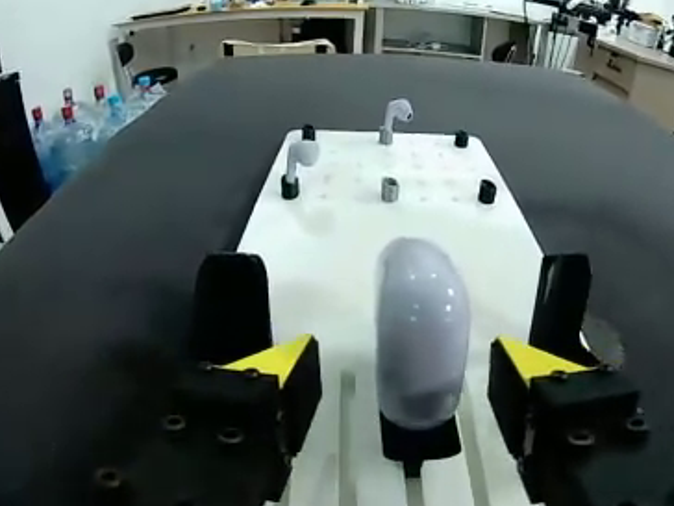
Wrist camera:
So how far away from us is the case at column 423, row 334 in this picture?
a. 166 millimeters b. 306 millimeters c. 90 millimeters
c
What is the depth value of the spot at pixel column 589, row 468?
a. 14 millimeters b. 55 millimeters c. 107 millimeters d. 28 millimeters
b
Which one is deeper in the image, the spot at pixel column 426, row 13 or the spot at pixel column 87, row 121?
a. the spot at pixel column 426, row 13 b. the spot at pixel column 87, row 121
a
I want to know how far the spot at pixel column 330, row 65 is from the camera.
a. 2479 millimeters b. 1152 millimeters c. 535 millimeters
c
